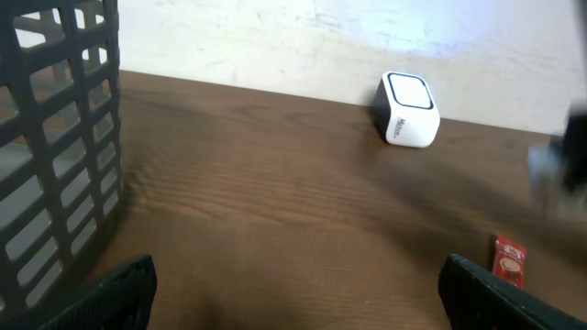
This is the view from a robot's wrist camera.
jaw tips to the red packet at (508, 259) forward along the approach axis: 18.0 cm
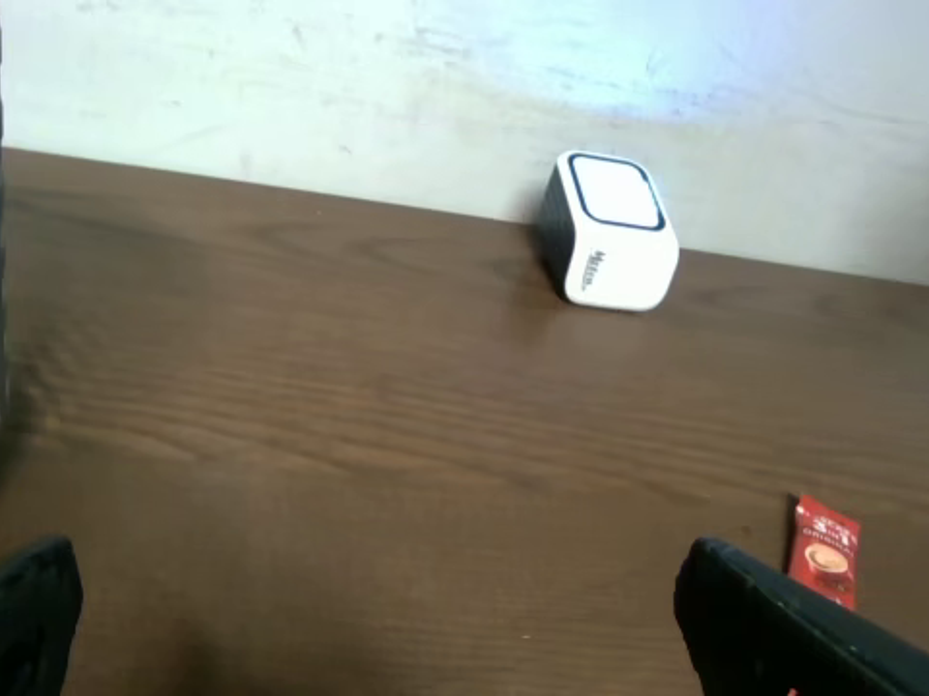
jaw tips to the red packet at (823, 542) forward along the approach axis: 18.2 cm
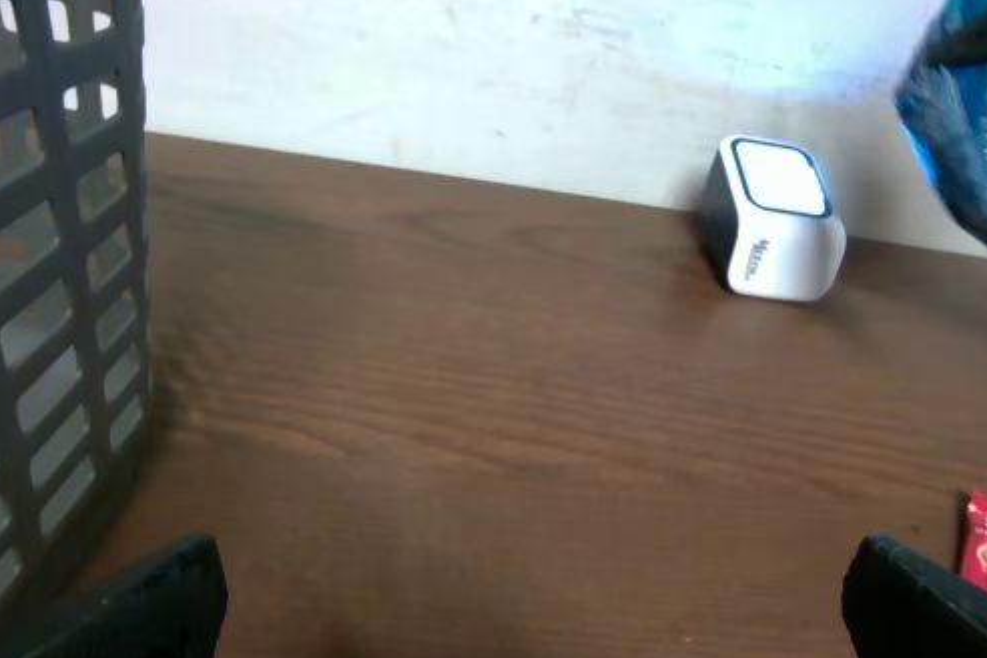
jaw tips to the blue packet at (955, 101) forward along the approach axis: 29.2 cm
